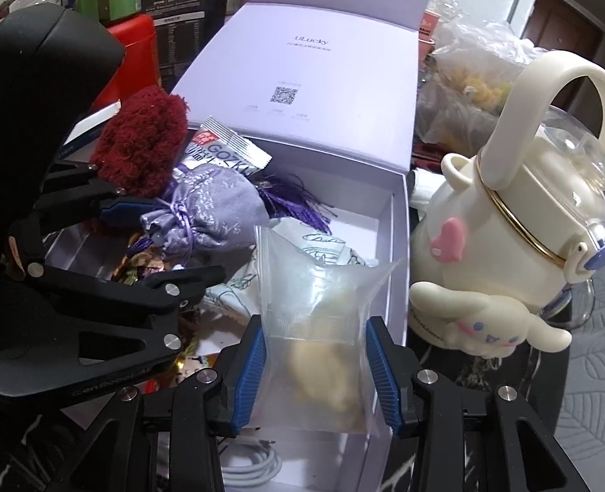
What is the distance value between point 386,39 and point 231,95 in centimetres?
18.0

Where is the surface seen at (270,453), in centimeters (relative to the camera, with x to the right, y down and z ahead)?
(-1.8, 10.5, 11.2)

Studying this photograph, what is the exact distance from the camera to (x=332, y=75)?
215mm

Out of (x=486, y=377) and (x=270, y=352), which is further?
(x=486, y=377)

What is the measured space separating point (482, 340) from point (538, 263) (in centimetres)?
4.7

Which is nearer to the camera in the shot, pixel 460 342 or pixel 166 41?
pixel 460 342

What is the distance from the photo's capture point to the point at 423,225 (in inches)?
5.85

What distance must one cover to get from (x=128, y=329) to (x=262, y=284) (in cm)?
6.1

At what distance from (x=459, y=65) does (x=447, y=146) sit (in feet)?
0.383

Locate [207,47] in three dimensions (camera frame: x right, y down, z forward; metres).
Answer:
(-0.104, -0.210, 0.228)

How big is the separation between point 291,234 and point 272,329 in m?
0.068

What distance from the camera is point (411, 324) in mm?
170

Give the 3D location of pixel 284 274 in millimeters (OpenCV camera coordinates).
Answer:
(-8, 12, 121)

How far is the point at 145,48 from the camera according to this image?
19.8 cm

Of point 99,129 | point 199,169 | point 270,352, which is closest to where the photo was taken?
point 270,352

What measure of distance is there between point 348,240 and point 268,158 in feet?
0.297

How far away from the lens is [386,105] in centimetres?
20.8

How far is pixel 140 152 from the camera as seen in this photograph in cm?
14.0

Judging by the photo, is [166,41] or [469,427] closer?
[469,427]

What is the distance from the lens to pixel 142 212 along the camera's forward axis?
14.3cm

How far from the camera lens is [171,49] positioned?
10.05 inches

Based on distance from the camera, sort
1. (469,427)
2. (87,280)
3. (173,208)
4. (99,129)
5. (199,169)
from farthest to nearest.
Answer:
(99,129) > (199,169) > (173,208) > (87,280) > (469,427)

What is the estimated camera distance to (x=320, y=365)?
101 mm
